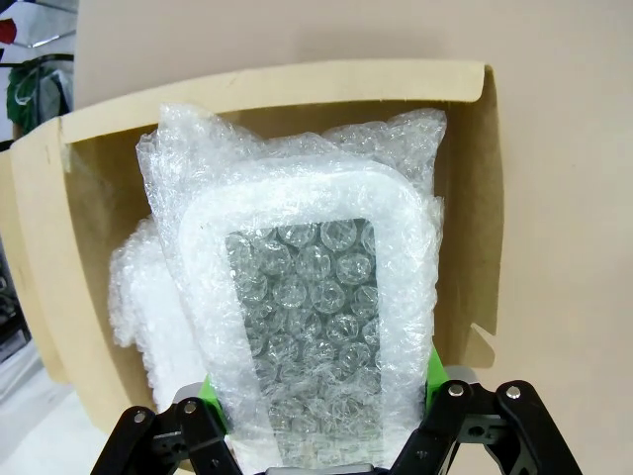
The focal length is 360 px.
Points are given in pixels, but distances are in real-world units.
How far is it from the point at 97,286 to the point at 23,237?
6.31 inches

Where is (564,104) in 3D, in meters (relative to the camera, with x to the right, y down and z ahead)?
(0.145, -0.082, 0.167)

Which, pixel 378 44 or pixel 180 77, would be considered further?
pixel 180 77

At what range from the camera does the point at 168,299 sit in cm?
15.3

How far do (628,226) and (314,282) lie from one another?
0.231m

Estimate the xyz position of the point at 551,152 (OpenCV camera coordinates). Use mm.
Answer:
(138, -54, 179)

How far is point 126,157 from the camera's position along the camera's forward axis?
0.593ft

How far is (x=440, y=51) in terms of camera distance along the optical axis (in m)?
0.172

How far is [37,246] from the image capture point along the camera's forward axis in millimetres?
190

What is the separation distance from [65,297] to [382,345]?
7.46 inches

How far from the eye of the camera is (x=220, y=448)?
8.0 centimetres

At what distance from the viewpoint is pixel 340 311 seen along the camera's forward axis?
97 millimetres

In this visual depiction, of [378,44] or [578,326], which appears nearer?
[378,44]

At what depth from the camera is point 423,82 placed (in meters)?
0.101

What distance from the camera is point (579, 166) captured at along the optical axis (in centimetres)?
17.7

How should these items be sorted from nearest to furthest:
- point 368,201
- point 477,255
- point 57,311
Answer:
point 368,201 → point 477,255 → point 57,311

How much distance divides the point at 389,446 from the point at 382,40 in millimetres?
195

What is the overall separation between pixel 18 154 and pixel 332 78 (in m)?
0.230

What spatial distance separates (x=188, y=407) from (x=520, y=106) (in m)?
0.216

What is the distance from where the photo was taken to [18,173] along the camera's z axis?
192mm

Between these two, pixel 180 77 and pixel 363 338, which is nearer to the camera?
pixel 363 338

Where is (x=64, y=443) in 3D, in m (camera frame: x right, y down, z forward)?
(-0.950, 0.746, 0.941)

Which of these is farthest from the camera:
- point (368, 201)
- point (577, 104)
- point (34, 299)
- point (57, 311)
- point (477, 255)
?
point (34, 299)
